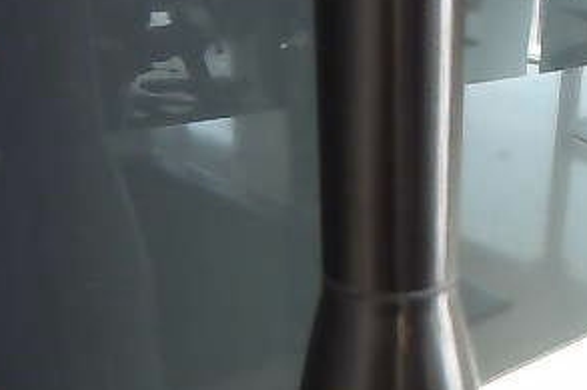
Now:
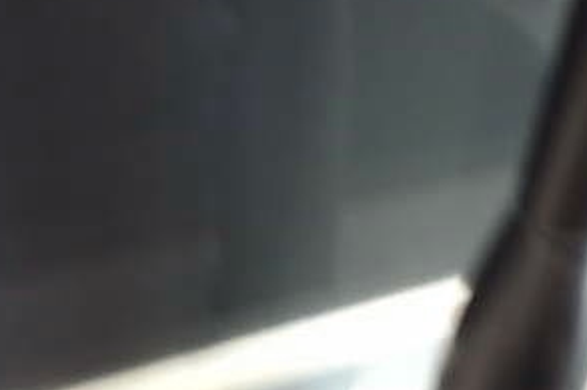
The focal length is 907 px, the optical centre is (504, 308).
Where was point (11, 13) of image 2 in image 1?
out of view
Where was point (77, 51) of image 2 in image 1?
out of view
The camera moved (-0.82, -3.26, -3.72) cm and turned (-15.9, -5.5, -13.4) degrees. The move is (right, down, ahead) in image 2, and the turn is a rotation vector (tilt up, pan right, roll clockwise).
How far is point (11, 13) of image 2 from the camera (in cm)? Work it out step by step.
Match in image 1: out of view, so can't triangulate
Estimated depth ~ 17.6 cm
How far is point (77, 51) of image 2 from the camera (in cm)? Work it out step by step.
Match in image 1: out of view, so can't triangulate
Estimated depth ~ 18.8 cm
